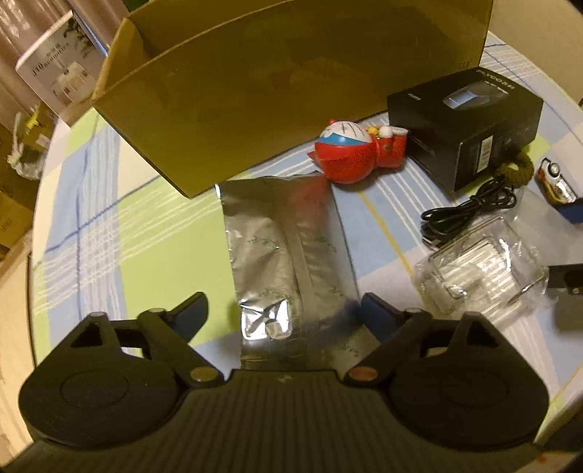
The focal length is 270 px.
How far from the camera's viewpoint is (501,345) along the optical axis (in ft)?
0.190

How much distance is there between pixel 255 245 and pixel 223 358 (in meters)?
0.093

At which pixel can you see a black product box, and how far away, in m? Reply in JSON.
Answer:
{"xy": [466, 124], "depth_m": 0.136}

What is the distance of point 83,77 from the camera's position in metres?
0.316

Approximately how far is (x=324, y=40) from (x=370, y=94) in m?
0.072

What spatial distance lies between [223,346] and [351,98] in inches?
8.22

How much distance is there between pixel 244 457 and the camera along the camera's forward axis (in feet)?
0.116

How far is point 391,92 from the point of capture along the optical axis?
0.198 metres

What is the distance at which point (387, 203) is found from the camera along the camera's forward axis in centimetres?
18.8

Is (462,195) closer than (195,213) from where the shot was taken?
Yes

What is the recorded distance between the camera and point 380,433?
4.0 cm

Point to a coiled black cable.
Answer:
[470, 207]

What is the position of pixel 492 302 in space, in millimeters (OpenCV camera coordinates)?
(142, 49, 141)

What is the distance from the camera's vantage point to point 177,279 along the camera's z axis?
0.660ft

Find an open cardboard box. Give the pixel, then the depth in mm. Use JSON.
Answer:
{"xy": [255, 91], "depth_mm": 158}

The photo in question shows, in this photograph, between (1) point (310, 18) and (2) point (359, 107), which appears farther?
(2) point (359, 107)

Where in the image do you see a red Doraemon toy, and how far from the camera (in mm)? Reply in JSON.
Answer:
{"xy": [357, 153], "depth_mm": 165}

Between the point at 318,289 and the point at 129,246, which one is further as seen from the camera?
the point at 129,246

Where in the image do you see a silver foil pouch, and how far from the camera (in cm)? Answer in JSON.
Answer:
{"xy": [288, 255], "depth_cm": 13.4}

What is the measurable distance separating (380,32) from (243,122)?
4.64 inches

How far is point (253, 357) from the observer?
11.2cm

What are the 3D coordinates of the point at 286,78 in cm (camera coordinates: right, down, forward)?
(0.1, -9.9, 15.7)
